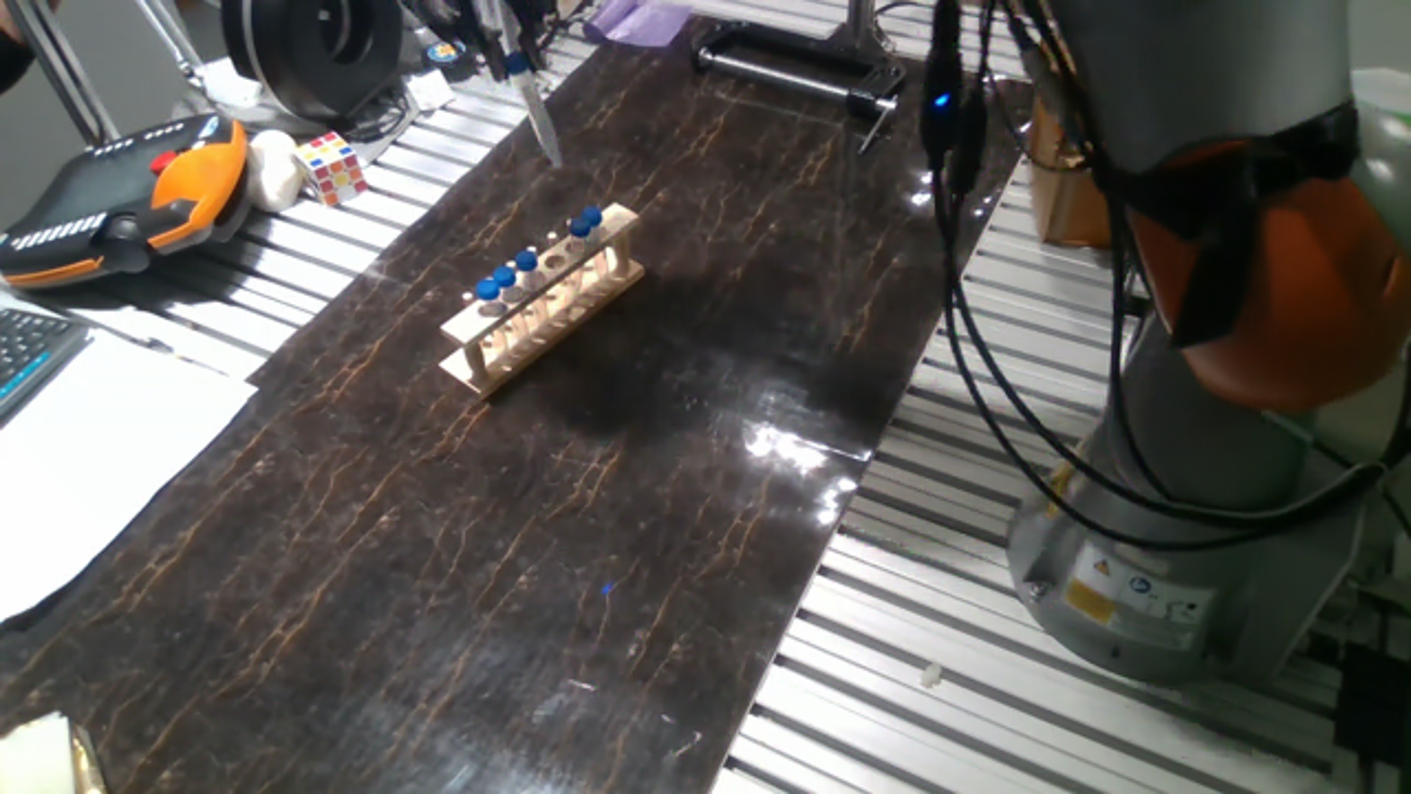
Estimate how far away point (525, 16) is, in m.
0.78
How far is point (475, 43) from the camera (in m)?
0.80
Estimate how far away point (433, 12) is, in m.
0.77
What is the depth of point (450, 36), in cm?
78.9
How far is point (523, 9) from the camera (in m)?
0.78
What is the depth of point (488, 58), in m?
0.81
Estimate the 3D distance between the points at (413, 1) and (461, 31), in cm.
4.3
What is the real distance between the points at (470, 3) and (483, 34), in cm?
3.8
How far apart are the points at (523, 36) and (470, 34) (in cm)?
4.1
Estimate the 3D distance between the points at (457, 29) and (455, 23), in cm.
0.6
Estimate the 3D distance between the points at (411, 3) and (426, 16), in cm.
1.4
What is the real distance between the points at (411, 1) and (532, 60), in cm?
10.0
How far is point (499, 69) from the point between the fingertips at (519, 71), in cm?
1.6
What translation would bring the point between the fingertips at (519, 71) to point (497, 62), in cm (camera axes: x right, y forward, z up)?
-1.6, -0.8, 0.5
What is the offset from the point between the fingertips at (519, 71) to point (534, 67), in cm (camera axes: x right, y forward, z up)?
1.5, -1.4, -0.1
